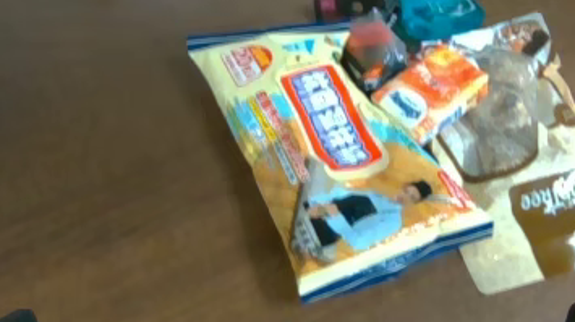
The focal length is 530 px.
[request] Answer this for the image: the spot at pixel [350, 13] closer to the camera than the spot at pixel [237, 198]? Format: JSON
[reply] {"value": false}
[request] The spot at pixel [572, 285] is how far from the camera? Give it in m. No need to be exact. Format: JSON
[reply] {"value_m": 0.35}
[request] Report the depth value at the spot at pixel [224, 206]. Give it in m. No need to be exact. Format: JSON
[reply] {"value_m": 0.35}
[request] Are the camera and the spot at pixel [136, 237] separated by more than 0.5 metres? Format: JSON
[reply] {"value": false}
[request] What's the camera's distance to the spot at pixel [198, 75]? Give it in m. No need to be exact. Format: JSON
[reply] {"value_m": 0.43}
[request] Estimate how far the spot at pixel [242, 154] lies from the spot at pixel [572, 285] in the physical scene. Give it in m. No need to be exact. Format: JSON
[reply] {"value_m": 0.25}
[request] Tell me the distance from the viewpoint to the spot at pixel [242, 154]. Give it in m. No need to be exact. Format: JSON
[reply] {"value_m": 0.38}
